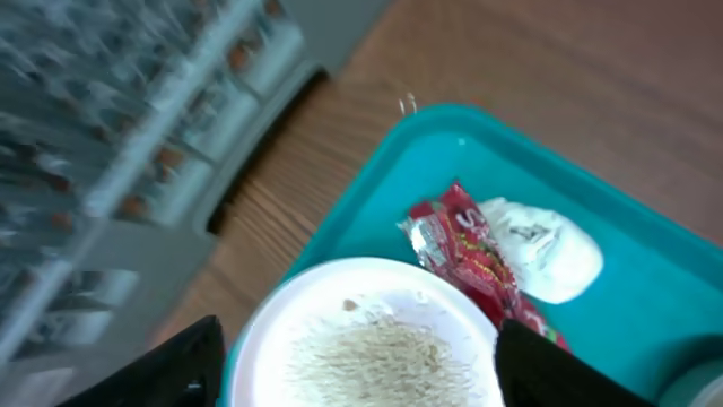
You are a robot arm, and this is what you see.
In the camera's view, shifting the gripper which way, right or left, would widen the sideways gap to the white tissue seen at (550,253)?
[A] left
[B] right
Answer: [A]
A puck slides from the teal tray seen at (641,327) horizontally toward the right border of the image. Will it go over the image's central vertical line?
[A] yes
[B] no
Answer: [B]
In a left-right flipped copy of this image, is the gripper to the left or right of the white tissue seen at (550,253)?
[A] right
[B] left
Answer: [A]
